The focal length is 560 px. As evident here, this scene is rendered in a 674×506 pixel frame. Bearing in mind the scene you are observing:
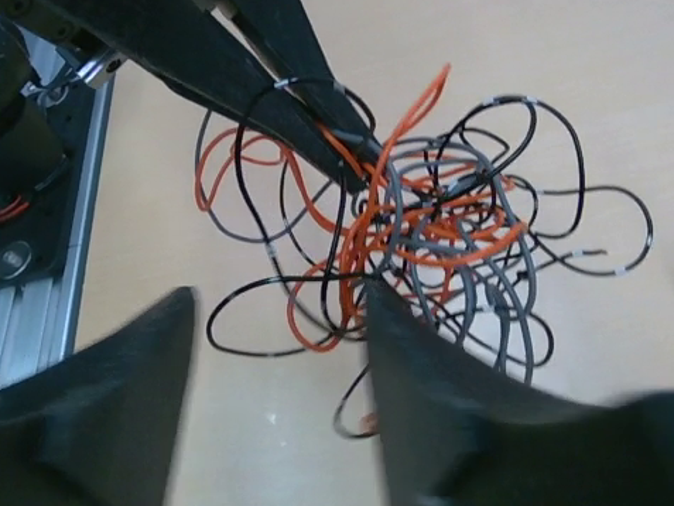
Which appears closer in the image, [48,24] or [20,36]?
[48,24]

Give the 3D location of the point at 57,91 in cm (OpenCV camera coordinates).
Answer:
(-24.3, -14.1, 46.2)

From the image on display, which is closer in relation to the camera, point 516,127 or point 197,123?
point 516,127

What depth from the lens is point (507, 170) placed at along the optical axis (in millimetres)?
341

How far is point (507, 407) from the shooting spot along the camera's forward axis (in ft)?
0.228

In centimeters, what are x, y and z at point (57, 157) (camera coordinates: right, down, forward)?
(-21.2, -7.2, 40.5)

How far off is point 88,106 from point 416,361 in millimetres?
442

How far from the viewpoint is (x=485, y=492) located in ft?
0.188

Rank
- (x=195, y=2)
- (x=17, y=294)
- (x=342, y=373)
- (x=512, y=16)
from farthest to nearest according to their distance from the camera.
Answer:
(x=512, y=16) > (x=17, y=294) > (x=342, y=373) > (x=195, y=2)

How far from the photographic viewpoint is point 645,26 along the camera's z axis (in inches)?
14.79

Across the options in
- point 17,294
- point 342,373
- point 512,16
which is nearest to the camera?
point 342,373

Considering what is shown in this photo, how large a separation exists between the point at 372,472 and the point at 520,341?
0.097 metres

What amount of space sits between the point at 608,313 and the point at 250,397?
18.7cm

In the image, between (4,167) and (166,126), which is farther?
(166,126)

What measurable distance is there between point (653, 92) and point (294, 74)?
11.46 inches

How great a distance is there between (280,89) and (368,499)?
7.89 inches

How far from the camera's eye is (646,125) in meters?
0.336

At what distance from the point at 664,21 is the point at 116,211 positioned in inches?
15.62

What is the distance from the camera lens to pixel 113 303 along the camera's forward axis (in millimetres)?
352

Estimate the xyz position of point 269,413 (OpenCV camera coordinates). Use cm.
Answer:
(-3.6, 8.4, 29.6)

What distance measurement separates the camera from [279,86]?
14.6 centimetres

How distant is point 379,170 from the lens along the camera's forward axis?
15.8cm

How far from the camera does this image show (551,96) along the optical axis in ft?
1.188
